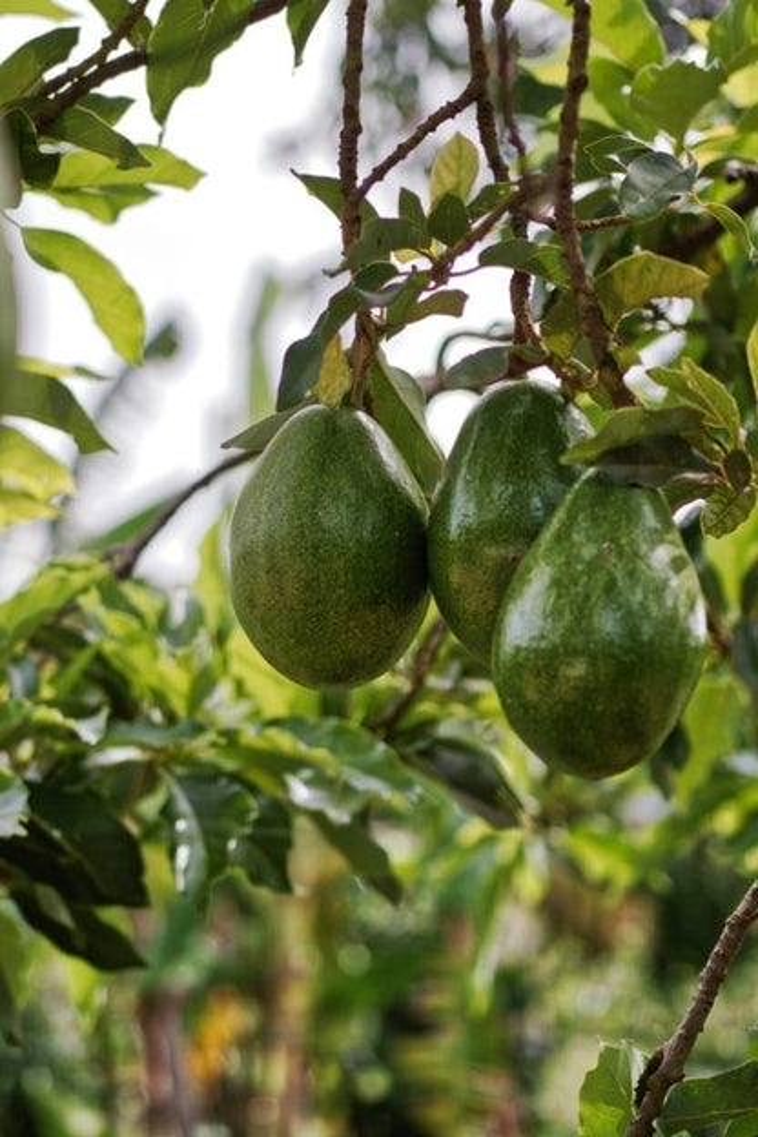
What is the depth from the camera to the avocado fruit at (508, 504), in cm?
178.3
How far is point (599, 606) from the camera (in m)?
1.707
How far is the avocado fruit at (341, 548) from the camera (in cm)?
179.9
